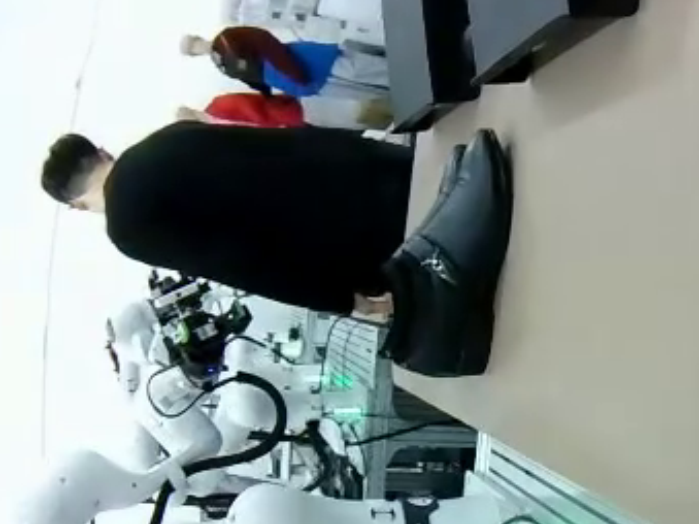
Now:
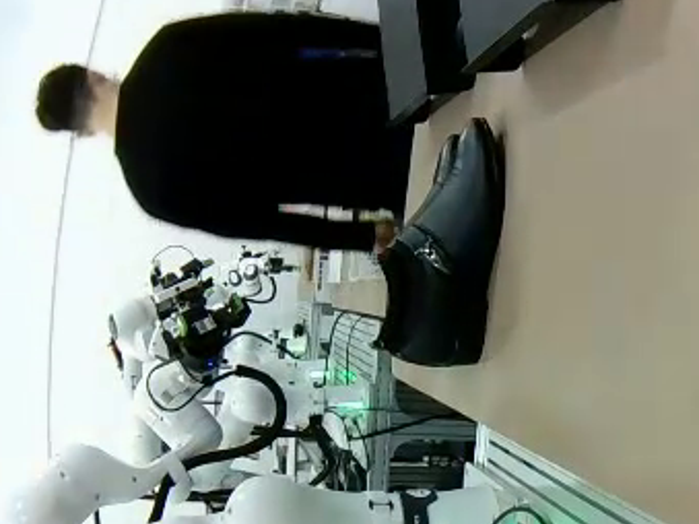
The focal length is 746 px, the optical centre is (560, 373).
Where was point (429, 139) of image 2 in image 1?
[434, 148]
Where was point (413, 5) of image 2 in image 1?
[419, 13]
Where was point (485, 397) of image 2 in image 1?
[490, 407]
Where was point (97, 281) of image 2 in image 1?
[93, 284]
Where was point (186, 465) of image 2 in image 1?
[186, 471]
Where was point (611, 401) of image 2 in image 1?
[622, 415]
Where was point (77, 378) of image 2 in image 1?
[71, 381]
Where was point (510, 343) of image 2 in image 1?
[516, 355]
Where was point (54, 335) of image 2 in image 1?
[49, 337]
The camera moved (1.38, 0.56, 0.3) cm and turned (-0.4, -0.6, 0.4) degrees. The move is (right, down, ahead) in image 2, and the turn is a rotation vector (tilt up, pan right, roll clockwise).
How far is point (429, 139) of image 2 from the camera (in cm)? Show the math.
In image 1: (434, 148)
Lens distortion: too large to triangulate
Depth ≈ 106.9 cm
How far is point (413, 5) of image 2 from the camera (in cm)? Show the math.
In image 1: (419, 13)
Lens distortion: too large to triangulate
Depth ≈ 86.1 cm
